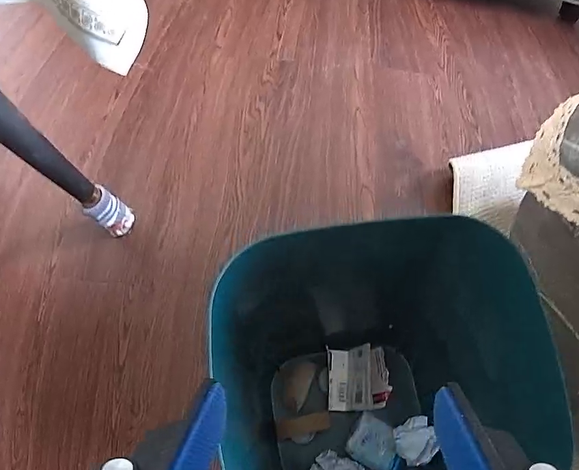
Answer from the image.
Answer this for the image: the point seen at (358,386) closer to the camera than the teal trash bin seen at (501,321)? (Y/N)
Answer: N
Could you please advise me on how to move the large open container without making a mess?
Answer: Keep it upright and hold it firmly by the rim so nothing falls out.
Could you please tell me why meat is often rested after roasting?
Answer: Resting lets the juices settle, so less liquid runs out when the meat is cut.
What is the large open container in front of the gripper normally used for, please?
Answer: Holding rubbish
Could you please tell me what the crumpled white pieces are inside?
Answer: The dark teal bin
